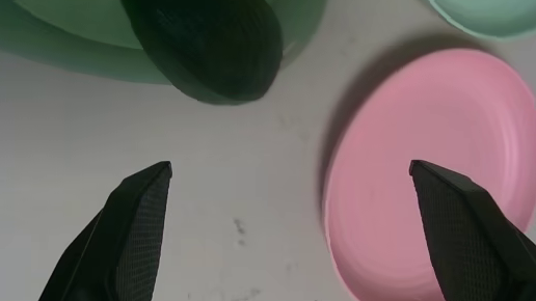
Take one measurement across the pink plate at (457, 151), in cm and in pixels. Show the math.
Actual span ≈ 18.0 cm
Opposite edges: (339, 275), (524, 83)
Apparent span = sqrt((524 - 339)^2 + (275 - 83)^2) = 267 px
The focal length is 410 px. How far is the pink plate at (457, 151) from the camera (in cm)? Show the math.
Depth = focal length * actual span / apparent span = 410 * 18.0 / 267 = 27.6 cm
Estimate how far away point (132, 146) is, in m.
0.218
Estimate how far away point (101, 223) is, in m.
0.091
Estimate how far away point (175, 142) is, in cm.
22.5
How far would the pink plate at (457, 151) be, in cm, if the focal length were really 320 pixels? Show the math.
Depth = focal length * actual span / apparent span = 320 * 18.0 / 267 = 21.6 cm
